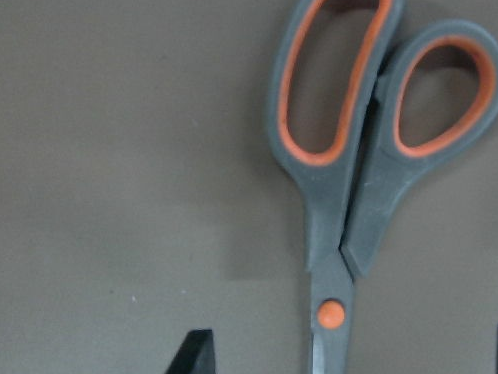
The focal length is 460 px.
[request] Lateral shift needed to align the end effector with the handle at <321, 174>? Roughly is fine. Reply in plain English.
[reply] Roughly 1 centimeter to the left for the handle at <321, 174>.
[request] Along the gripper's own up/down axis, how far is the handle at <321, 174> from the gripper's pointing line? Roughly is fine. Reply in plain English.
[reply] Just 6 centimeters up.
